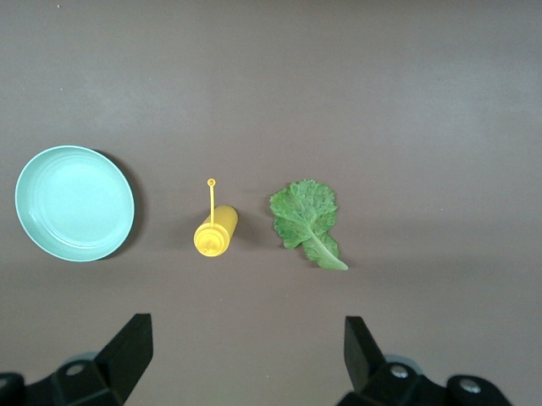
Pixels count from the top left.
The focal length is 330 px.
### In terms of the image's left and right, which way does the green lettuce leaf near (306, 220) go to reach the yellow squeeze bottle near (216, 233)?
left

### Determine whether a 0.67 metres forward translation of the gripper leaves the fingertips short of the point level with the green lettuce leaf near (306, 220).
no

